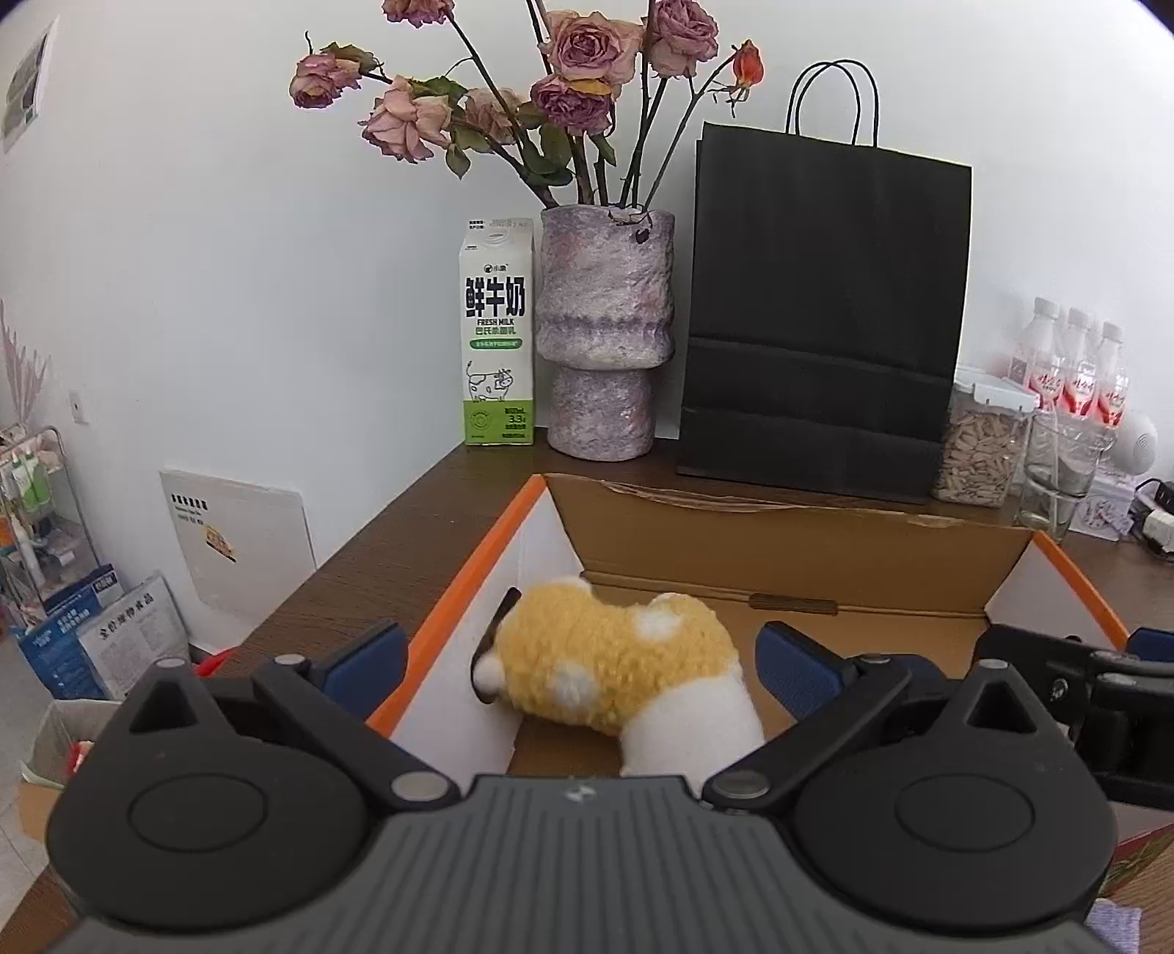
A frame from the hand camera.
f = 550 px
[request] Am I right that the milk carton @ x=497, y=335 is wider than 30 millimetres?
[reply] Yes
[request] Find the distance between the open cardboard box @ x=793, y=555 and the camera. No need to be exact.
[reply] The depth is 31 centimetres.
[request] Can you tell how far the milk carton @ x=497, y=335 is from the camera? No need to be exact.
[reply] Somewhere near 52 centimetres.
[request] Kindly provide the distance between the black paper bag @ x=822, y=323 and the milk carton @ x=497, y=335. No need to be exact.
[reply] It comes to 31 centimetres.
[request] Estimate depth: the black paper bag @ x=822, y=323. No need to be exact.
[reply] The black paper bag @ x=822, y=323 sits about 44 centimetres away.
